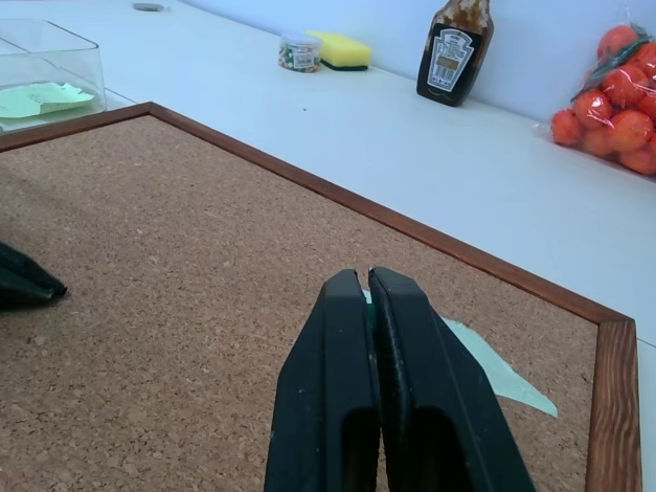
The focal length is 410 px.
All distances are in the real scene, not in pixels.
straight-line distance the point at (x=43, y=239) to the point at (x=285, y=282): 4.8 inches.
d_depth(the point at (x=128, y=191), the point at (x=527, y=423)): 3.2 inches.
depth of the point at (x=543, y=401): 6.8 inches.
